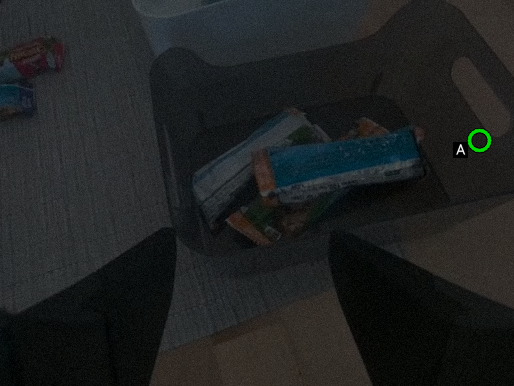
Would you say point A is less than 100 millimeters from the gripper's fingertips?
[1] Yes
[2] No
2
